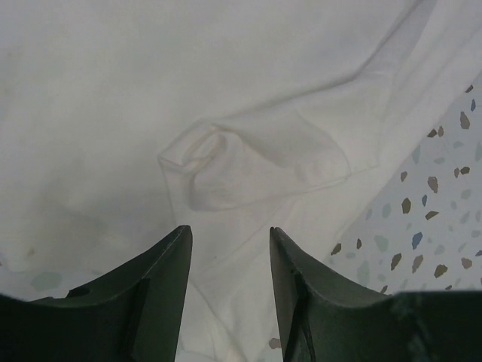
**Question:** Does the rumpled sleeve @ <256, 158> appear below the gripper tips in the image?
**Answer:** No.

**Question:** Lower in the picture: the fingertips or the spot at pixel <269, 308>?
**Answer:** The spot at pixel <269, 308>.

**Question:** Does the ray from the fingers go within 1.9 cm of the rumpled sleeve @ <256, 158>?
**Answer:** No.

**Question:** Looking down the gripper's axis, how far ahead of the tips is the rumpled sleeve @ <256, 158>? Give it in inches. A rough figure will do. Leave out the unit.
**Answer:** 3

